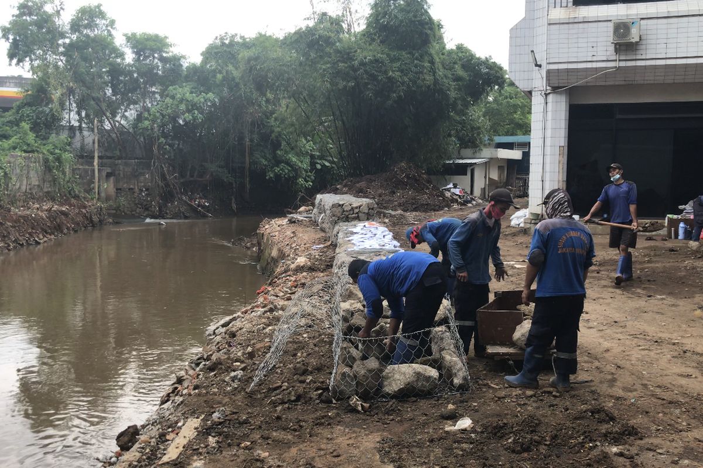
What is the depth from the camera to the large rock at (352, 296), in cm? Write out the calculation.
Edge pixels: (341, 297), (363, 302)
Real size parallel to the image plane ~ 24.7 cm
Size in the image = sqrt((363 - 341)**2 + (302 - 297)**2) = 23 px
Focal length ~ 610 px
Distance from the camera = focal length * real size / size in the image = 610 * 24.7 / 23 = 655.1 cm
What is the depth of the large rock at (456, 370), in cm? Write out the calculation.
Edge pixels: (445, 350), (461, 389)
Real size parallel to the image plane ~ 32.3 cm
Size in the image = sqrt((461 - 445)**2 + (389 - 350)**2) = 42 px
Distance from the camera = focal length * real size / size in the image = 610 * 32.3 / 42 = 469.1 cm
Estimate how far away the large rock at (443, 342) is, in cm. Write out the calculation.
Edge pixels: (439, 326), (439, 354)
Real size parallel to the image plane ~ 22.5 cm
Size in the image = 354 - 326 = 28 px
Distance from the camera = focal length * real size / size in the image = 610 * 22.5 / 28 = 490.2 cm
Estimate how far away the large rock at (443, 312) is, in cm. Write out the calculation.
Edge pixels: (446, 299), (438, 326)
Real size parallel to the image plane ~ 25.8 cm
Size in the image = sqrt((446 - 438)**2 + (326 - 299)**2) = 28 px
Distance from the camera = focal length * real size / size in the image = 610 * 25.8 / 28 = 562.1 cm
